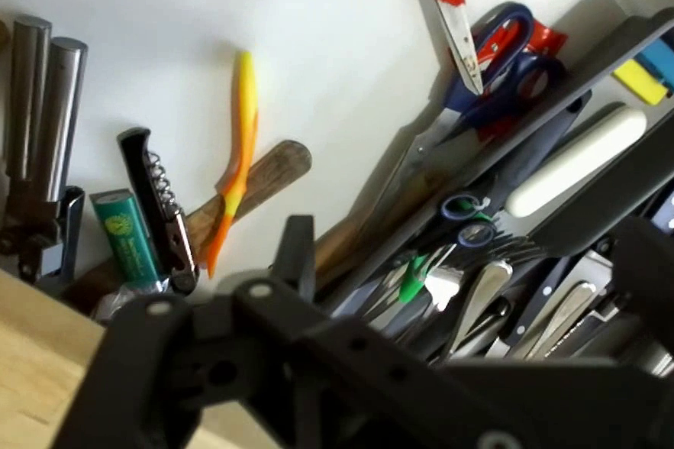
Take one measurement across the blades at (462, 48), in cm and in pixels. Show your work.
Real size ~ 6.2 cm
Endpoints: (448, 3), (478, 96)
Apparent size = sqrt((478 - 448)**2 + (96 - 3)**2) = 98 px
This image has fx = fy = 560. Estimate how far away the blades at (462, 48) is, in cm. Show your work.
Depth = focal length * real size / apparent size = 560 * 6.2 / 98 = 35.4 cm
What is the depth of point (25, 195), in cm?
34.8
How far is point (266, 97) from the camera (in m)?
0.36
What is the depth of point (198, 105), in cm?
36.0
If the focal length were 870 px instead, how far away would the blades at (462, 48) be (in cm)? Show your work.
Depth = focal length * real size / apparent size = 870 * 6.2 / 98 = 55.0 cm
